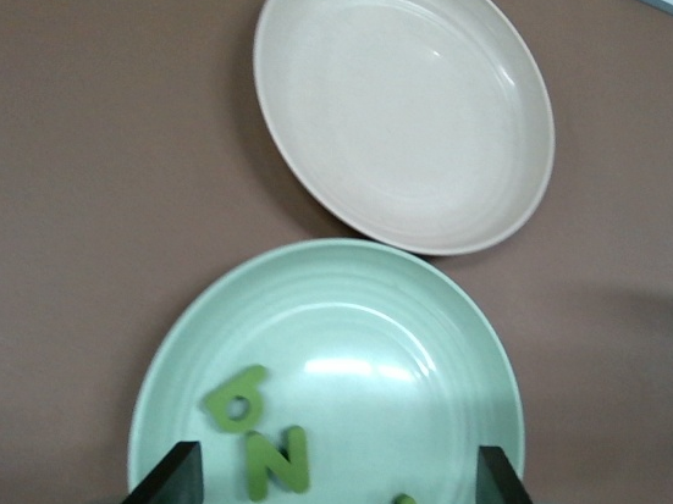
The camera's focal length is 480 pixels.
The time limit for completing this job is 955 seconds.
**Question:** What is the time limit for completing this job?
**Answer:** The time limit for completing this job is 955 seconds.

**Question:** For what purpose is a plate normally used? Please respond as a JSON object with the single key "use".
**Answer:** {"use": "holding and serving food"}

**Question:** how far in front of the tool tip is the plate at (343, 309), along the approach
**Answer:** Along the tool axis, the plate at (343, 309) sits beyond the tool tip by 99 mm.

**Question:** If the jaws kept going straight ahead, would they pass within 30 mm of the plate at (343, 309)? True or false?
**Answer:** False

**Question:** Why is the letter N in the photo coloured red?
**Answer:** The letter N is not red; it is green.

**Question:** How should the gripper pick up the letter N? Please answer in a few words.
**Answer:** Grasp it gently by opposite edges.

